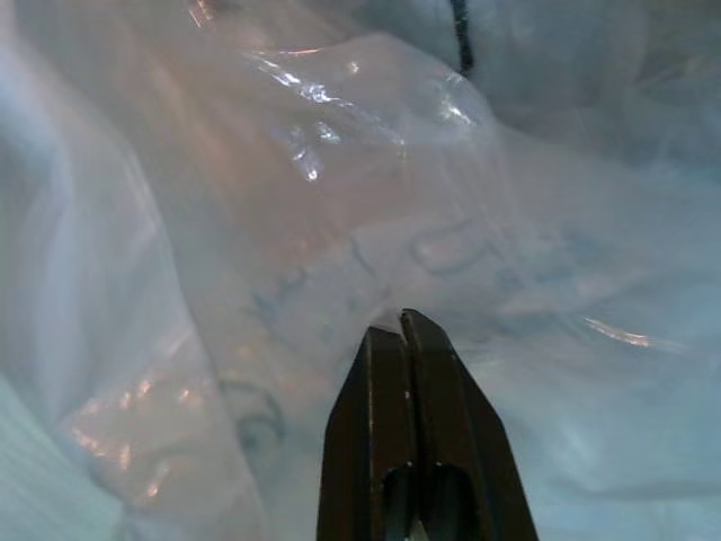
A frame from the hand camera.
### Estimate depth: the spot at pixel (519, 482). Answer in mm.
Roughly 64 millimeters from the viewpoint.

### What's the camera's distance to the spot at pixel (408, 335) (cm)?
I'd estimate 8.9 centimeters.

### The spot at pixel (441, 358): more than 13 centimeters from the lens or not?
No

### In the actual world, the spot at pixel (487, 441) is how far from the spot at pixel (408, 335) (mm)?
Around 26 millimeters, point to point.

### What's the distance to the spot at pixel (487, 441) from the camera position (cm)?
7.0 centimeters, roughly.

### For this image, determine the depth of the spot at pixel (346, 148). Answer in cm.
The camera is 12.9 centimeters from the spot at pixel (346, 148).

